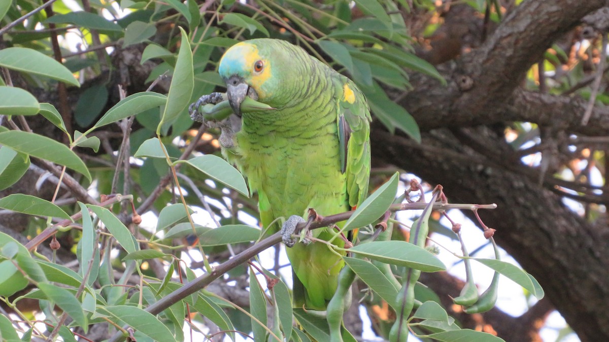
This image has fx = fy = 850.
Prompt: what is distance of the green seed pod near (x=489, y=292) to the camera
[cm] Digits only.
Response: 97.5

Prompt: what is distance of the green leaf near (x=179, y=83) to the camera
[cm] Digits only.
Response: 91.4

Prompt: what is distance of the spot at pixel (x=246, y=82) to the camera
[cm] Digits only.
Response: 130.4

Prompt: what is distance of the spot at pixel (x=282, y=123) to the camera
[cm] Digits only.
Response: 144.4

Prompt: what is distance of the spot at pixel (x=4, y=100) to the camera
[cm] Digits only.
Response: 83.2

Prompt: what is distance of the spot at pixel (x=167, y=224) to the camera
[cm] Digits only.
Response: 108.0

